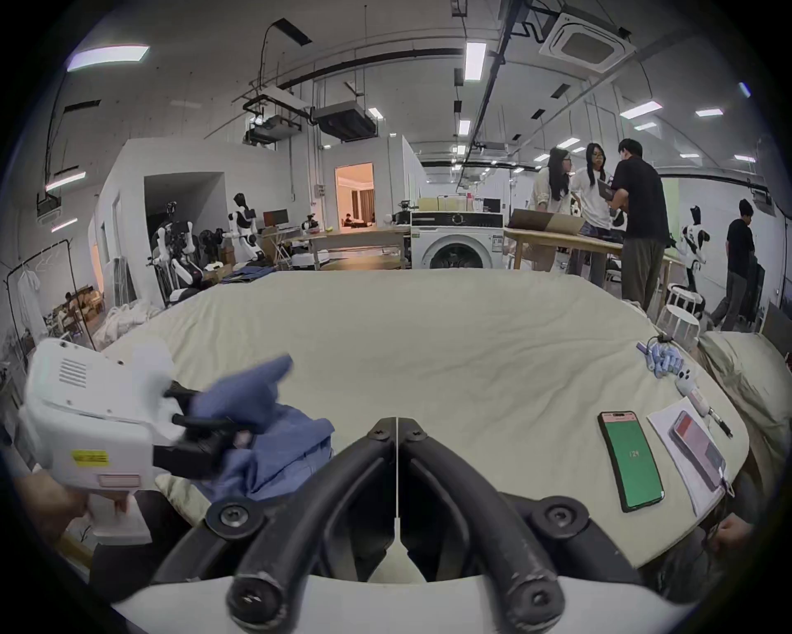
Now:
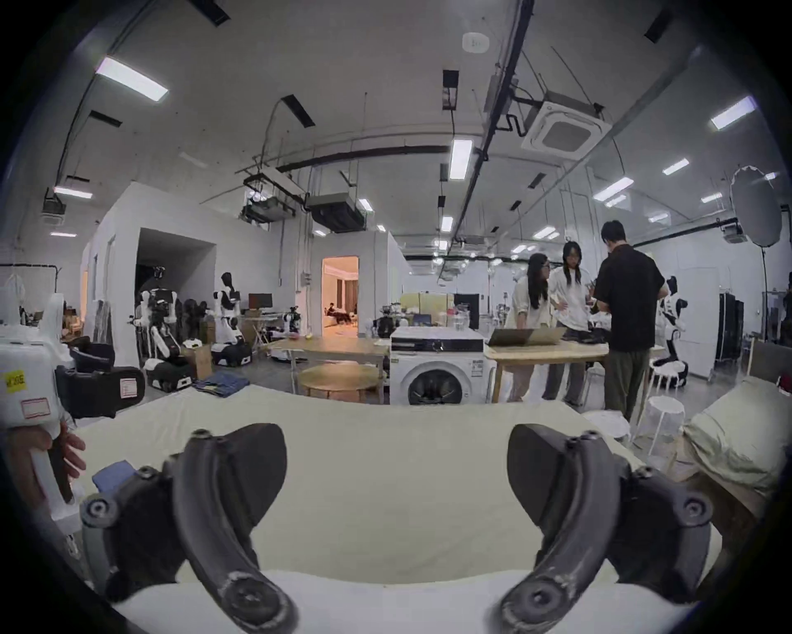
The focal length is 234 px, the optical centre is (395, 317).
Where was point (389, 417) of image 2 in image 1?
[413, 275]
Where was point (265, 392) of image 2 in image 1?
[291, 273]
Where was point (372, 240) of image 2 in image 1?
[386, 145]
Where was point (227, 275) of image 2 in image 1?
[239, 196]
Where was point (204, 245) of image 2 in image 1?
[211, 176]
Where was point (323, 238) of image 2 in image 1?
[333, 149]
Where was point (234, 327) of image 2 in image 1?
[253, 244]
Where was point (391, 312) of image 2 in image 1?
[410, 206]
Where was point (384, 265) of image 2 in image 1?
[400, 169]
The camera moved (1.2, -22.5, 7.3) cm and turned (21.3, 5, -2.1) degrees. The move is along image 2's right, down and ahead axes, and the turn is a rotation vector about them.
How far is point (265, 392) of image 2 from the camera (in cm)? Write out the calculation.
Same point in image 1: (291, 273)
Lens distortion: too large to triangulate
Estimated depth ~ 109.6 cm
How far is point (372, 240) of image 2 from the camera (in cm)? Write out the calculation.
Same point in image 1: (386, 145)
Lens distortion: too large to triangulate
Estimated depth ~ 634.4 cm
